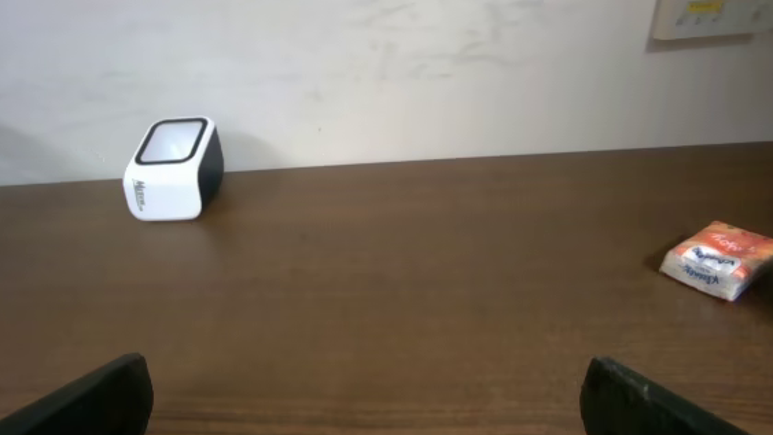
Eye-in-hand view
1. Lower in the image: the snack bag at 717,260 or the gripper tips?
the gripper tips
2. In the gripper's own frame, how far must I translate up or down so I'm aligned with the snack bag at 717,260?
down: 10.4 centimeters
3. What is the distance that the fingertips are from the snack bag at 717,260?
roughly 37.3 centimeters
